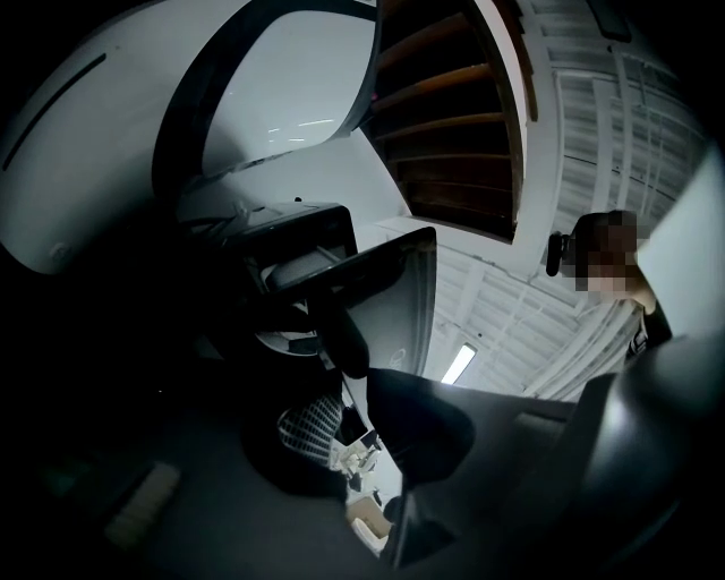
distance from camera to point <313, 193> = 142.5 cm
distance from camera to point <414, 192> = 176.3 cm
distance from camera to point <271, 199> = 126.6 cm
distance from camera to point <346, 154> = 135.0 cm
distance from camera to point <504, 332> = 167.8 cm
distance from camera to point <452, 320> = 217.0 cm
